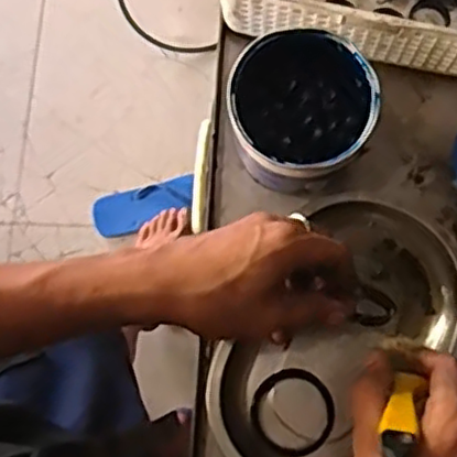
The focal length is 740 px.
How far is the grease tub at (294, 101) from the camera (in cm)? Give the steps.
Edge pixels: (292, 29), (292, 193)
Physical span ≈ 12.1 cm
Span in the image = 193 − 29 = 164 px
Depth = focal length × physical span ÷ span in the image = 740 × 12.1 ÷ 164 = 54.6 cm
